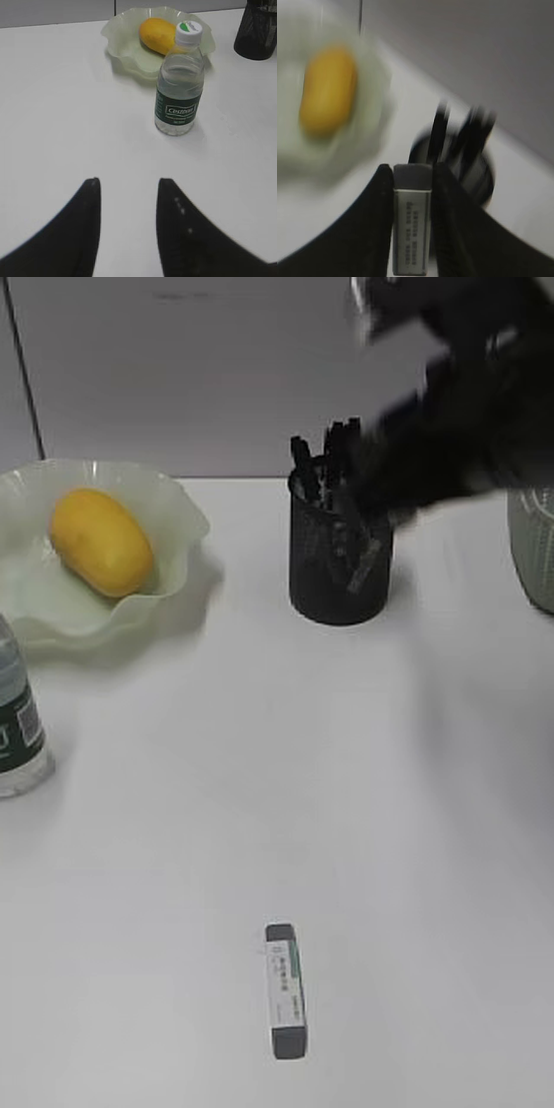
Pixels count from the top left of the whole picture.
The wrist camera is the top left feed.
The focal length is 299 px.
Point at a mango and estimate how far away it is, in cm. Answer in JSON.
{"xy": [156, 36], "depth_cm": 56.5}
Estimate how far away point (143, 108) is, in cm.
49.4
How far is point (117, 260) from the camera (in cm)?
33.1
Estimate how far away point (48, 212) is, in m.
0.368
